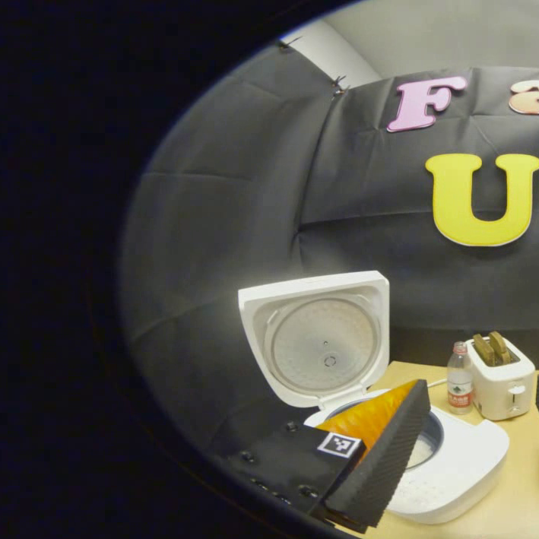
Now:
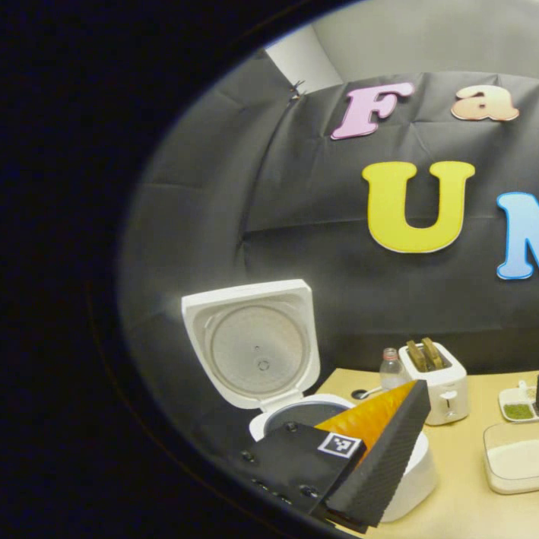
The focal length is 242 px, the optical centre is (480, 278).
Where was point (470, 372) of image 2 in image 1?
[538, 367]
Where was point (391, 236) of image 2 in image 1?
[458, 229]
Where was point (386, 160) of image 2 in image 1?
[449, 152]
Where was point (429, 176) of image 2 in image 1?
[496, 169]
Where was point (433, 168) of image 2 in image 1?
[499, 160]
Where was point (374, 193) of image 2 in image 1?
[439, 185]
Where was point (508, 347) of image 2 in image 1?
out of view
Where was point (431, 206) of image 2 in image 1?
[499, 199]
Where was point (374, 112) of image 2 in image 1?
[429, 105]
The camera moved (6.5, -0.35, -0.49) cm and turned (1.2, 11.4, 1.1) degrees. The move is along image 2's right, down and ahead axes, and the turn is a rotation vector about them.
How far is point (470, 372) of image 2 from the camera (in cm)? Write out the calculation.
Same point in image 1: (538, 367)
Lens distortion: too large to triangulate
Estimated depth ≈ 83.0 cm
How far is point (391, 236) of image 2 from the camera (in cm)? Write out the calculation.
Same point in image 1: (458, 229)
Lens distortion: too large to triangulate
Estimated depth ≈ 70.7 cm
